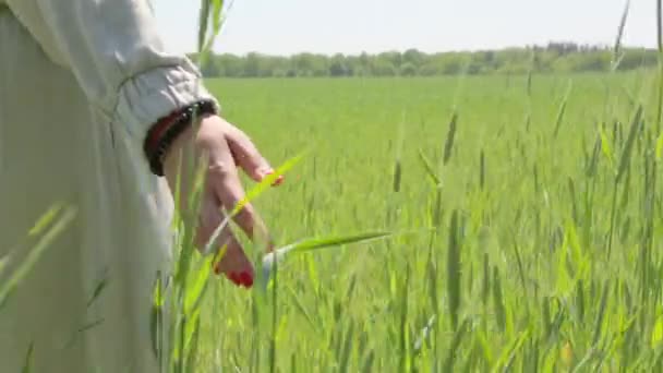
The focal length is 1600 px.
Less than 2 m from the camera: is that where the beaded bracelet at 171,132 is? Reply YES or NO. YES
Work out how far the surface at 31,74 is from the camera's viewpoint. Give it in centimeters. 158.5 cm
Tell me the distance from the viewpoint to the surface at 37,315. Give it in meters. 1.634 m
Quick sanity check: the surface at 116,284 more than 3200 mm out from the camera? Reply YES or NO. NO
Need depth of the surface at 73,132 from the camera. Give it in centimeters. 162.3 cm
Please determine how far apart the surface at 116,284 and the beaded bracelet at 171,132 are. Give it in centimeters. 45.1 cm
